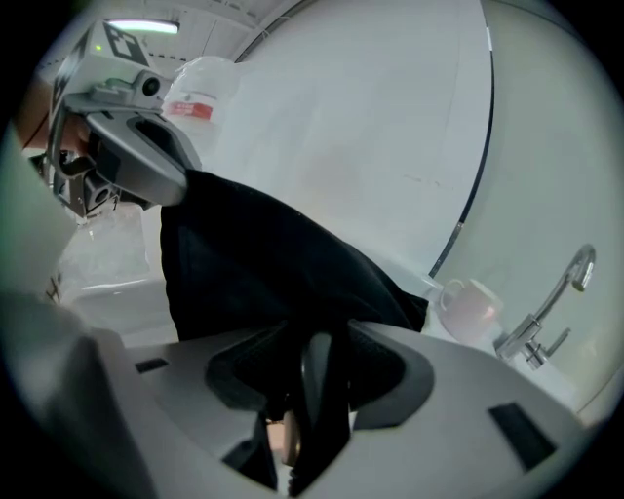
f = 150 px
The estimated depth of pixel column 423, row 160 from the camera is 10 inches.
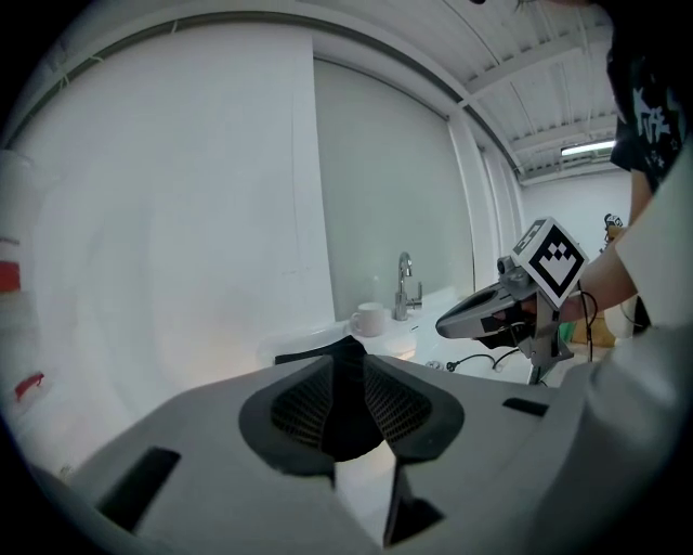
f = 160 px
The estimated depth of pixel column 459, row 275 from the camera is 48 inches.
